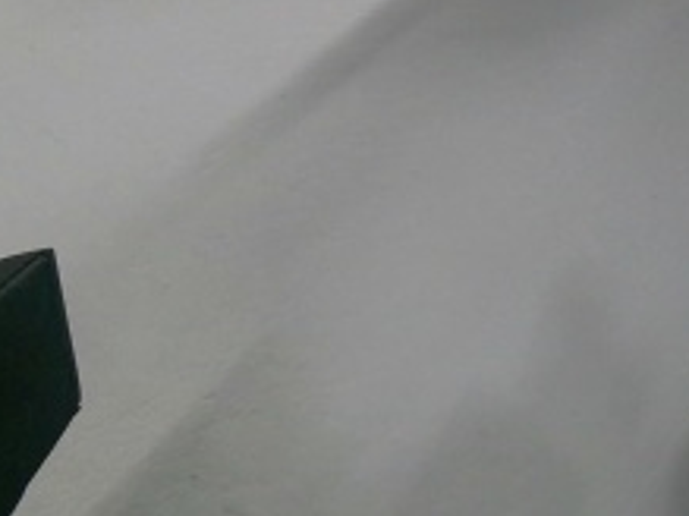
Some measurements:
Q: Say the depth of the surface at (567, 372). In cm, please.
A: Approximately 13 centimeters.
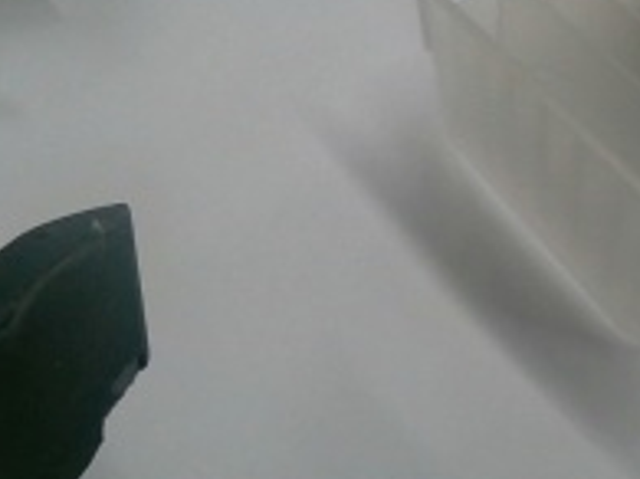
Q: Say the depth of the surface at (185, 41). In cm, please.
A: Approximately 34 centimeters.
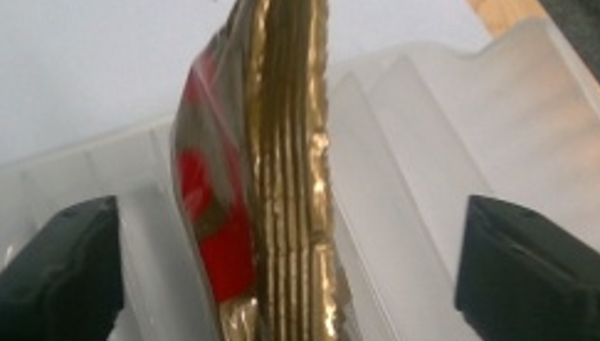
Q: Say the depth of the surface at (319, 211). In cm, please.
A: Approximately 6 centimeters.
